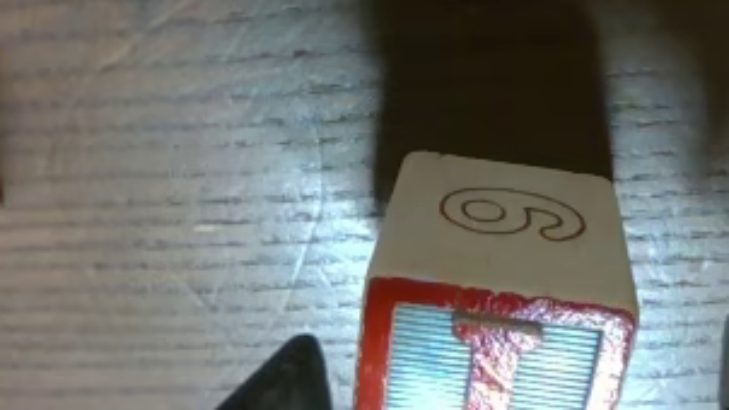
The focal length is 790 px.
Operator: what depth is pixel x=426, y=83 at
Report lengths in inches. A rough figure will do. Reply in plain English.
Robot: Pixel x=426, y=83 lies at roughly 4 in from the camera.
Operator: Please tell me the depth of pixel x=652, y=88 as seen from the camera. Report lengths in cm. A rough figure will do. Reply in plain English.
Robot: Along the camera's viewing axis, pixel x=652, y=88 is 10 cm out.
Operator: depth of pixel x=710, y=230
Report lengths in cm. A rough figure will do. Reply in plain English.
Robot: Pixel x=710, y=230 has a depth from the camera of 11 cm.
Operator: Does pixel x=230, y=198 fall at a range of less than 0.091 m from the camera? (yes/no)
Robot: no
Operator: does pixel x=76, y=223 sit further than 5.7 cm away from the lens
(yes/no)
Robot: yes
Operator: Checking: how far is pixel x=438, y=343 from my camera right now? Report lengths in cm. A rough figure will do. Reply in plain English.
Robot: Measured from the camera, pixel x=438, y=343 is 9 cm away.
